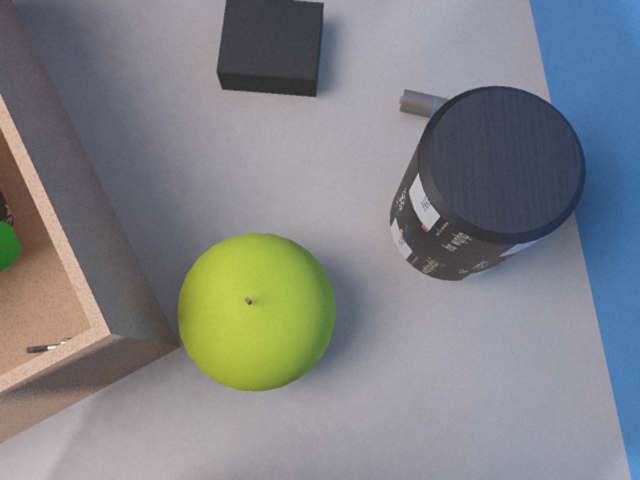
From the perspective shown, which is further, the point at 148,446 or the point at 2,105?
the point at 148,446

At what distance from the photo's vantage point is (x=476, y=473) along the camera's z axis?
0.329 metres

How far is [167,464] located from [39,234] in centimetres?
15.7

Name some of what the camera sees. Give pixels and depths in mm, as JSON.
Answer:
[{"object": "can", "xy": [486, 182], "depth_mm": 252}]

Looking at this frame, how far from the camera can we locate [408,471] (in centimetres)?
32.9

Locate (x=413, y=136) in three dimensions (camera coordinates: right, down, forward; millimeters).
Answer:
(60, -66, 374)

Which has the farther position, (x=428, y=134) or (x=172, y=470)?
(x=172, y=470)

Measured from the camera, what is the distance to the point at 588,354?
344mm

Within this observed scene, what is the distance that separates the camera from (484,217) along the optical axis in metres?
0.248

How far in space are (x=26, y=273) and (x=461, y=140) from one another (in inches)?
10.34

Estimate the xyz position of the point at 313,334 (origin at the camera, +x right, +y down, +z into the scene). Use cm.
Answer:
(-0.3, 4.6, 28.3)

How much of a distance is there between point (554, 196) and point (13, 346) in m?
0.303

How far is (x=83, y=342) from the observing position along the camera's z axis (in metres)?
0.226

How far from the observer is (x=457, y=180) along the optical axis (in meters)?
0.252

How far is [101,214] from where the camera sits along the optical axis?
0.320 m

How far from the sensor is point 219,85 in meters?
0.381

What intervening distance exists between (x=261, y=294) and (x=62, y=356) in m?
0.089

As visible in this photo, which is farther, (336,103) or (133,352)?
(336,103)
